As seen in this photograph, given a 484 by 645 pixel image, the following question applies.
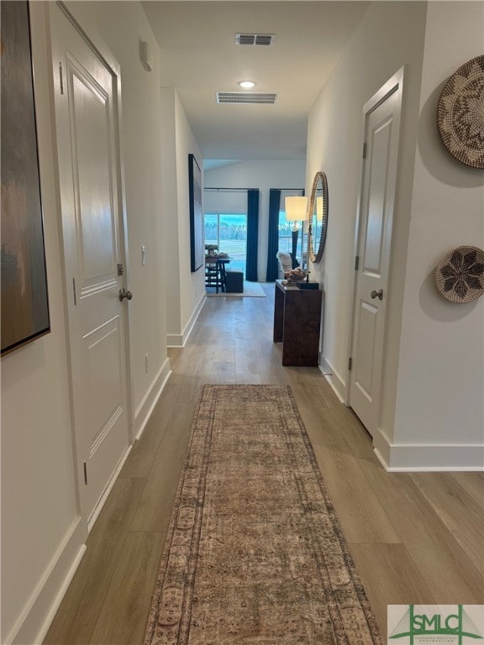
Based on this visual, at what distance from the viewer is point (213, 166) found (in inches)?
425

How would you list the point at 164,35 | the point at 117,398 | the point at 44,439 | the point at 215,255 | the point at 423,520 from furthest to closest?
the point at 215,255, the point at 164,35, the point at 117,398, the point at 423,520, the point at 44,439

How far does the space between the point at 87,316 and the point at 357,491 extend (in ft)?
5.03

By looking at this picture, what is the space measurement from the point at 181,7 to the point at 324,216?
78.9 inches

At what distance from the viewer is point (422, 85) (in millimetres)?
1874

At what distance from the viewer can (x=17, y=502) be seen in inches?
44.8

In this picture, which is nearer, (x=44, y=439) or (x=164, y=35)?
(x=44, y=439)

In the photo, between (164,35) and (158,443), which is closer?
(158,443)

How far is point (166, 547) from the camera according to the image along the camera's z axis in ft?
5.31

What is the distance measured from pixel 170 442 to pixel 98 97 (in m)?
1.88

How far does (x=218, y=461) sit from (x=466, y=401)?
1374mm

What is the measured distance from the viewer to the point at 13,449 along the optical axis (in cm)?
112

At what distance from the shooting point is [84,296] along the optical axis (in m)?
1.67

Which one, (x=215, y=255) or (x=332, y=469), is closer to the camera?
(x=332, y=469)

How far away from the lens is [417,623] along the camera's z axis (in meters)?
1.32

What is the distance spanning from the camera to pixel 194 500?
190 centimetres

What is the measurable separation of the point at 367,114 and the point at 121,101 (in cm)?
155

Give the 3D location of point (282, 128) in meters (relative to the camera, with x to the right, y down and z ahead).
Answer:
(0.57, -2.71, 5.64)

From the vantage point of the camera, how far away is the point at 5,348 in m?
1.02

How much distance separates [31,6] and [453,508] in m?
2.52

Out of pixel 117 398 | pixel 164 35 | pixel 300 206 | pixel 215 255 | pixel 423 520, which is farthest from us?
pixel 215 255

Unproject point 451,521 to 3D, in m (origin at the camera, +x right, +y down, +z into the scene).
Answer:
(0.93, 0.89, 1.80)

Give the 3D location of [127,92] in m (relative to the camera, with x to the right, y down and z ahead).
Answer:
(-0.67, -1.34, 2.36)
